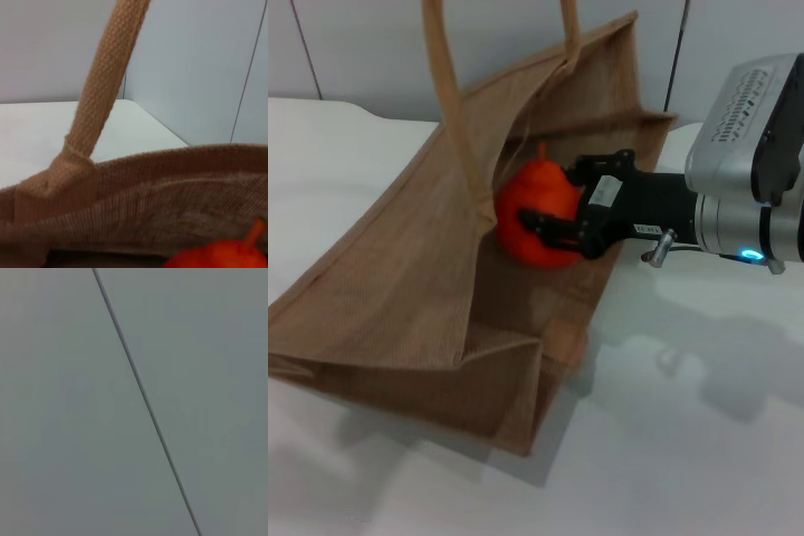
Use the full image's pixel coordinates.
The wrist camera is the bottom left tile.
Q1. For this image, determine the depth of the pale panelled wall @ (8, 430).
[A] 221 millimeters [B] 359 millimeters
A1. [B]

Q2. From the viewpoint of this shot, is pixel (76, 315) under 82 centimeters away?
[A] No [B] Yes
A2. [B]

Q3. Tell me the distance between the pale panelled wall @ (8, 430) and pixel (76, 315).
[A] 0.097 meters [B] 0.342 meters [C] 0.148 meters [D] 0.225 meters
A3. [A]

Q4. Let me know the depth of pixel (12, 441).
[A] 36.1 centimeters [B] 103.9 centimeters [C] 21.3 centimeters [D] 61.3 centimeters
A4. [A]

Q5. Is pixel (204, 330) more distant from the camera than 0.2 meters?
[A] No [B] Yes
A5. [B]

